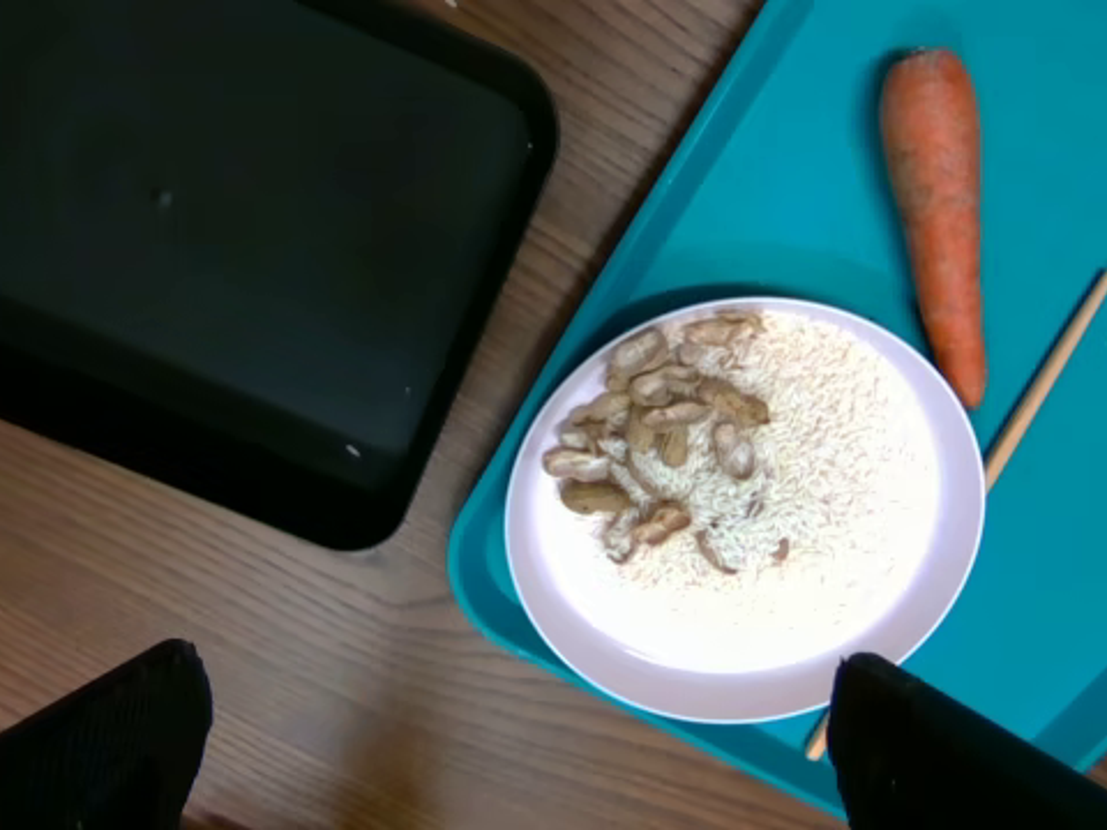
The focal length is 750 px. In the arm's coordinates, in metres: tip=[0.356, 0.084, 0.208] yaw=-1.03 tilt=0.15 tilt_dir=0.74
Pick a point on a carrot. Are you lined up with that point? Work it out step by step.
Carrot: pixel (925, 107)
Spot straight below the gripper: (535, 341)
Offset right in the image ~ 0.124 m
Offset up in the image ~ 0.086 m
Image right, in the arm's axes = (cos(yaw), sin(yaw)) = (cos(-1.03), sin(-1.03)) = (0.515, -0.857)
Image up, in the arm's axes = (-sin(yaw), cos(yaw)) = (0.857, 0.515)
Move = offset right * image right + offset up * image up = 0.124 * (0.515, -0.857) + 0.086 * (0.857, 0.515) = (0.138, -0.062) m
Goal = tip + move = (0.356, 0.084) + (0.138, -0.062) = (0.494, 0.022) m
Length of the move = sqrt(0.138**2 + (-0.062)**2) = 0.151 m
Lined up (within 0.02 m)? 0.151 >= 0.02, so no
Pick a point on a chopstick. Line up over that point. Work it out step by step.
Chopstick: pixel (1055, 365)
Spot straight below the gripper: (535, 341)
Offset right in the image ~ 0.201 m
Offset up in the image ~ -0.003 m
Image right, in the arm's axes = (cos(yaw), sin(yaw)) = (cos(-1.03), sin(-1.03)) = (0.515, -0.857)
Image up, in the arm's axes = (-sin(yaw), cos(yaw)) = (0.857, 0.515)
Move = offset right * image right + offset up * image up = 0.201 * (0.515, -0.857) + (-0.003) * (0.857, 0.515) = (0.101, -0.174) m
Goal = tip + move = (0.356, 0.084) + (0.101, -0.174) = (0.457, -0.090) m
Length of the move = sqrt(0.101**2 + (-0.174)**2) = 0.201 m
Lined up before the move (within 0.02 m)? 0.201 >= 0.02, so no
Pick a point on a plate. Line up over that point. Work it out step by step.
Plate: pixel (706, 688)
Spot straight below the gripper: (535, 341)
Offset right in the image ~ 0.079 m
Offset up in the image ~ -0.152 m
Image right, in the arm's axes = (cos(yaw), sin(yaw)) = (cos(-1.03), sin(-1.03)) = (0.515, -0.857)
Image up, in the arm's axes = (-sin(yaw), cos(yaw)) = (0.857, 0.515)
Move = offset right * image right + offset up * image up = 0.079 * (0.515, -0.857) + (-0.152) * (0.857, 0.515) = (-0.090, -0.146) m
Goal = tip + move = (0.356, 0.084) + (-0.090, -0.146) = (0.266, -0.062) m
Length of the move = sqrt((-0.090)**2 + (-0.146)**2) = 0.172 m
Lined up before the move (within 0.02 m)? 0.172 >= 0.02, so no
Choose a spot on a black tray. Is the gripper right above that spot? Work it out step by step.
Black tray: pixel (81, 162)
Spot straight below the gripper: (535, 341)
Offset right in the image ~ -0.173 m
Offset up in the image ~ 0.066 m
Image right, in the arm's axes = (cos(yaw), sin(yaw)) = (cos(-1.03), sin(-1.03)) = (0.515, -0.857)
Image up, in the arm's axes = (-sin(yaw), cos(yaw)) = (0.857, 0.515)
Move = offset right * image right + offset up * image up = -0.173 * (0.515, -0.857) + 0.066 * (0.857, 0.515) = (-0.033, 0.182) m
Goal = tip + move = (0.356, 0.084) + (-0.033, 0.182) = (0.323, 0.266) m
Length of the move = sqrt((-0.033)**2 + 0.182**2) = 0.185 m
Lined up (within 0.02 m)? 0.185 >= 0.02, so no
